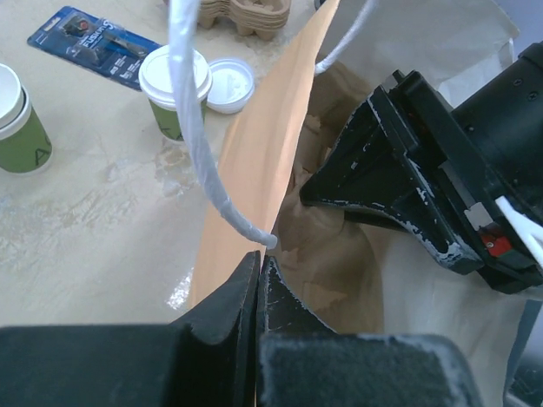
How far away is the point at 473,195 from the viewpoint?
124 mm

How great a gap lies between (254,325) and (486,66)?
0.699 feet

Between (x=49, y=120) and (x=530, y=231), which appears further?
(x=49, y=120)

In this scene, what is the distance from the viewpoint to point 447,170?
0.449 ft

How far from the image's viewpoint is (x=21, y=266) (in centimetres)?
40.5

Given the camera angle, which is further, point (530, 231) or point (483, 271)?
point (483, 271)

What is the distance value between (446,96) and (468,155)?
0.121 meters

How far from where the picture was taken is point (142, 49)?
22.03 inches

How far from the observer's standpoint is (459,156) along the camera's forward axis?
13.0 cm

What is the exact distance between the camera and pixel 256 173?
0.555ft

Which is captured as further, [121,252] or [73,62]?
[73,62]

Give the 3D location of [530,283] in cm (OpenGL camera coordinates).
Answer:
(11.8, -3.6, -15.0)

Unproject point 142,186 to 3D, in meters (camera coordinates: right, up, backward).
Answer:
(-0.178, 0.024, -0.472)

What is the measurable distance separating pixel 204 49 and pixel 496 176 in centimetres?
57.2

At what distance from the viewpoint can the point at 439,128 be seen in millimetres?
140

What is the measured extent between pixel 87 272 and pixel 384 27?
0.410 m

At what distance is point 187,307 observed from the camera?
1.374 ft

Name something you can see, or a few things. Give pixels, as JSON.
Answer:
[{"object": "paper bag", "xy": [248, 167]}]
